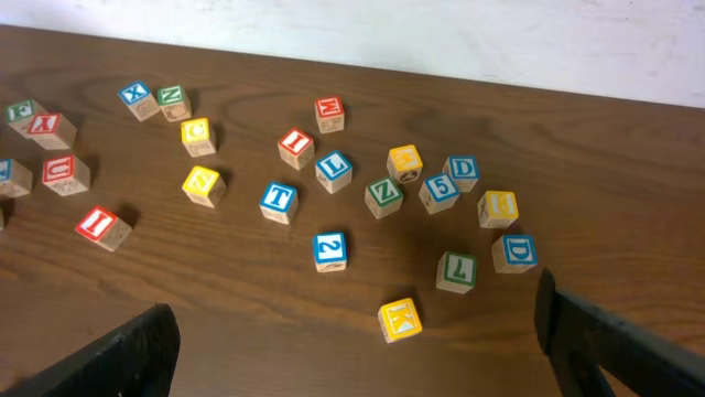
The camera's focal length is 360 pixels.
If the block seen at <398, 315> and the yellow-topped cube seen at <196, 136> swapped places, which way would the yellow-topped cube seen at <196, 136> have to move across the image, left or right? Answer in JSON.

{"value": "right"}

Which direction of camera yaw, left or right, would bring the yellow-topped cube seen at <196, 136> closer to the middle of the image? Answer in JSON.

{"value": "left"}

